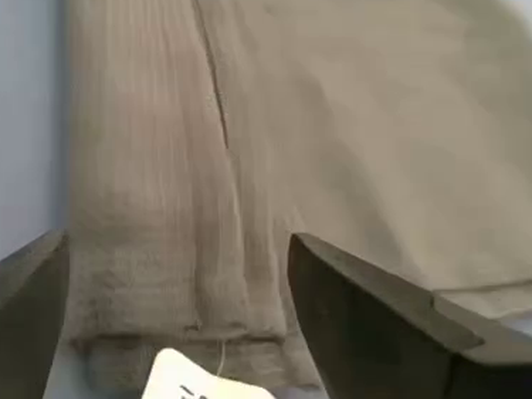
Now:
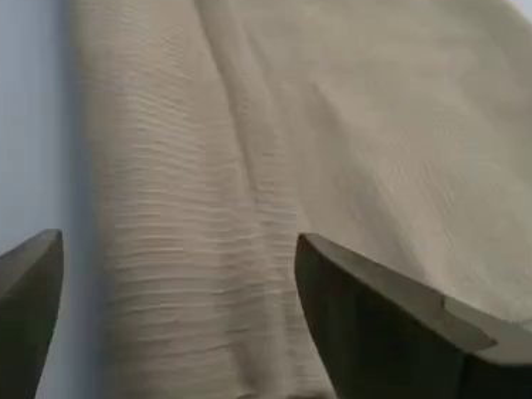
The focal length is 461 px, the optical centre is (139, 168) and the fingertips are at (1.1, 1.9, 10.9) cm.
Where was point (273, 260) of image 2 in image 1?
[250, 228]
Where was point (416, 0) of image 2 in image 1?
out of view
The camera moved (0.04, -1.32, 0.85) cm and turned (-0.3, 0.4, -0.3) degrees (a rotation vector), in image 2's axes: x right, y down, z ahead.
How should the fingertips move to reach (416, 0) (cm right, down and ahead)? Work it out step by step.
Match in image 1: out of view, so can't triangulate
Depth by eye ~ 26.1 cm
Right of the camera ~ 15.9 cm
Down from the camera ~ -9.6 cm
From the fingertips = (right, down, depth) - fingertips = (15.9, -9.6, 26.1) - (1.1, 1.9, 10.9) = (14.8, -11.5, 15.2) cm
Would closing now pinch that exact spot? no
